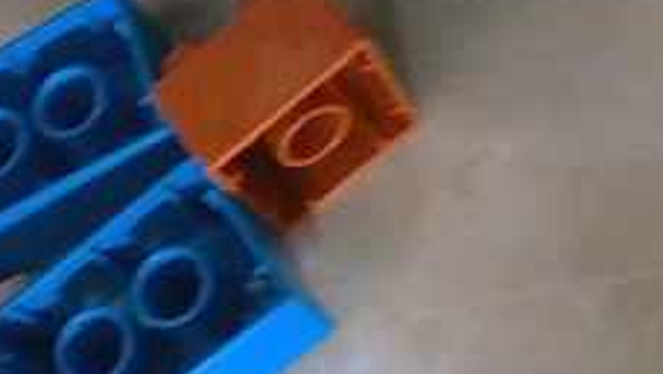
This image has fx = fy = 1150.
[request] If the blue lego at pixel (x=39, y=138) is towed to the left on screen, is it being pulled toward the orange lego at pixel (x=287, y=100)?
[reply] no
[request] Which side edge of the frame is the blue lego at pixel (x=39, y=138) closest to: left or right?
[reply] left
